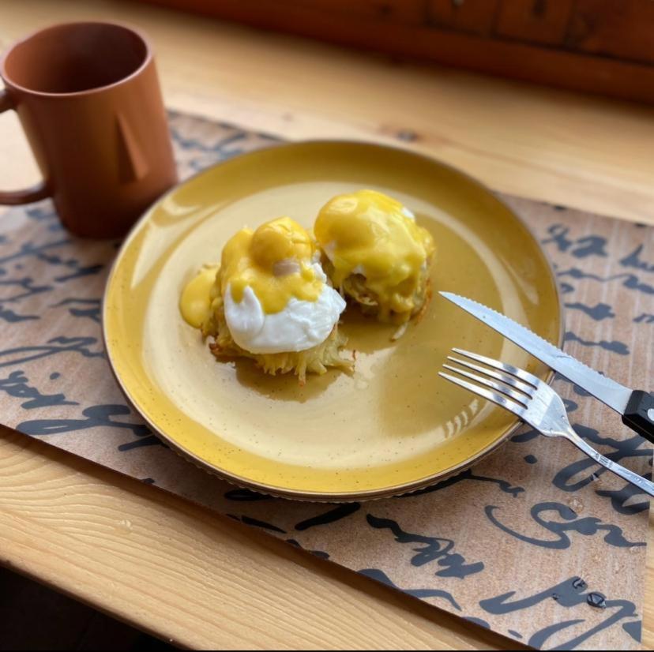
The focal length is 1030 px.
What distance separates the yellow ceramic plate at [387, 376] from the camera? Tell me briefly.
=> Close to 61.3 cm.
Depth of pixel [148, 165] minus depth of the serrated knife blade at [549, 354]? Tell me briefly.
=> Roughly 11.7 cm farther from the camera.
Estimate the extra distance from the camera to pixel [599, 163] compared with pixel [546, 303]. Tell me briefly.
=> By about 14.7 cm.
